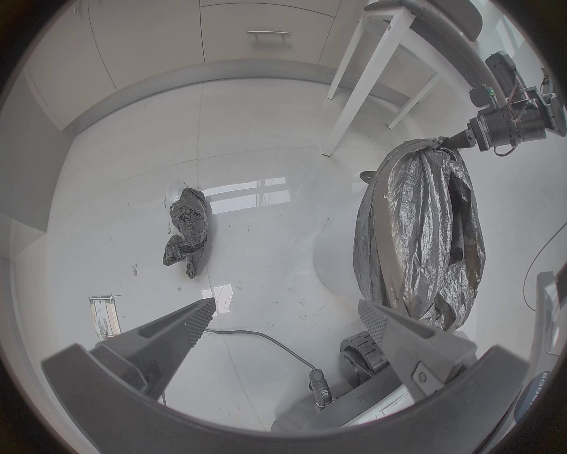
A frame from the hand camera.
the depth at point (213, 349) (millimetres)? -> 254
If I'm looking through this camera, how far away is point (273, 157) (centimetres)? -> 39.6
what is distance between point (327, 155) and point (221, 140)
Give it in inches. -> 12.4
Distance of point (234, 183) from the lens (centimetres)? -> 35.7
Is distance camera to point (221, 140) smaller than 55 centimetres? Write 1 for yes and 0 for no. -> 1
